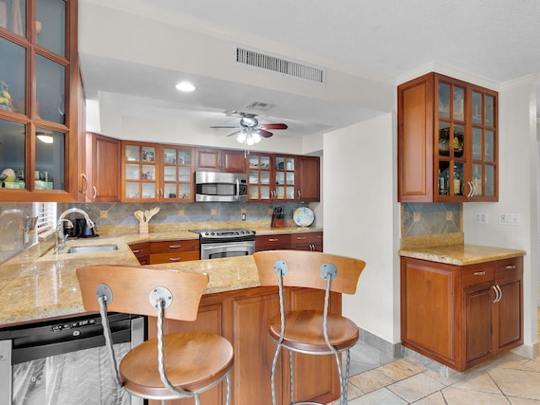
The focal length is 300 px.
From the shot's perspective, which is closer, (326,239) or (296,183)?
(326,239)

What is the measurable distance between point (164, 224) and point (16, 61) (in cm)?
336

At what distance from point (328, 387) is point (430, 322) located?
109cm

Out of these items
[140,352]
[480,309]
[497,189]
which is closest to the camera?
[140,352]

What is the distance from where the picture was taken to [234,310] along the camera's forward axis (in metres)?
1.58

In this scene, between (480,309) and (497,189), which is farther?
(497,189)

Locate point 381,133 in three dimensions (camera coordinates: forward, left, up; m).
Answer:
(2.79, -1.03, 0.64)

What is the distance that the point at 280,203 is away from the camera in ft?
17.4

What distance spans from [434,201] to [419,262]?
0.52 meters

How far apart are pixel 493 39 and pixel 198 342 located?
2619 millimetres

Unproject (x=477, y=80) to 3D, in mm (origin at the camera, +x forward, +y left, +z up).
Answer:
(2737, -1864, 1099)

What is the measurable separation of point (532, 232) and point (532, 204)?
250 millimetres

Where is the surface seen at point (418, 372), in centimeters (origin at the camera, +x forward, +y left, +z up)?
(239, -116, -134)

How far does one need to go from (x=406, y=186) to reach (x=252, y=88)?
1570mm

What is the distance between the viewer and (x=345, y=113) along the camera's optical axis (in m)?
2.68

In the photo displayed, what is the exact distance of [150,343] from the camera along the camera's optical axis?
125 centimetres

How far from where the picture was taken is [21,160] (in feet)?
4.06

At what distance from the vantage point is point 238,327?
1590 millimetres

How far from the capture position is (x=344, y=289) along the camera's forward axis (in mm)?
1292

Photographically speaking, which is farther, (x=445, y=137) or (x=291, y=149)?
(x=291, y=149)

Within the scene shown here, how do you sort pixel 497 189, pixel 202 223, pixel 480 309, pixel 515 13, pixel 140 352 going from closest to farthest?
pixel 140 352 < pixel 515 13 < pixel 480 309 < pixel 497 189 < pixel 202 223

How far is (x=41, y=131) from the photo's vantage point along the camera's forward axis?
52.3 inches

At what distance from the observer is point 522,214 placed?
270cm
